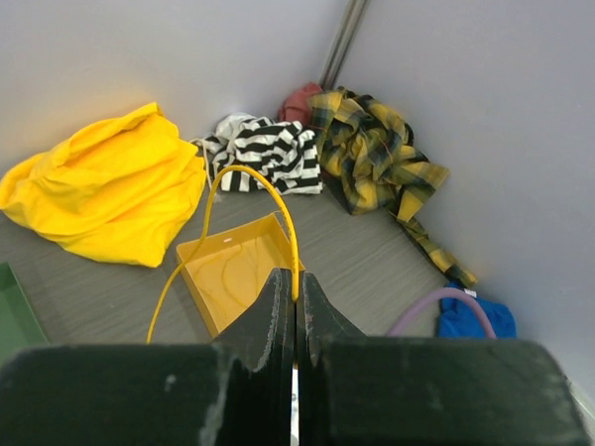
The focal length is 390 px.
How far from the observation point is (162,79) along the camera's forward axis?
66.2 centimetres

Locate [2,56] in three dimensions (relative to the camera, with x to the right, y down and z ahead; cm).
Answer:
(-37.1, -20.9, 49.2)

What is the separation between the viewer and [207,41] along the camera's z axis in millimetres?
657

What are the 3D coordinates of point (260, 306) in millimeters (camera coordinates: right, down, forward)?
(-10, 22, 102)

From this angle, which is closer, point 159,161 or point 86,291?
point 86,291

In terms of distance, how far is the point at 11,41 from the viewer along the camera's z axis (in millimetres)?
485

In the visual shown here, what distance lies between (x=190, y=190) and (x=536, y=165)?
1.981ft

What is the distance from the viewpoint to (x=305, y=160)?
78.4 centimetres

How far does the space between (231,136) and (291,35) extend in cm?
22.8

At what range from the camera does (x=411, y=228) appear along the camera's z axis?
826 mm

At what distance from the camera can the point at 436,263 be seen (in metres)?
0.802

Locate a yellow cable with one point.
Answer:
(265, 181)

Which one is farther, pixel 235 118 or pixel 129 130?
pixel 235 118

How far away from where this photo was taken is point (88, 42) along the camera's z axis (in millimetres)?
540

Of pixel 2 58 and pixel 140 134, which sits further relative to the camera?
pixel 140 134

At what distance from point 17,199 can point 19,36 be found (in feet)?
0.711

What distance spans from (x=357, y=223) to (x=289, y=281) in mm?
718

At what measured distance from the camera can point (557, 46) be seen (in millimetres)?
562
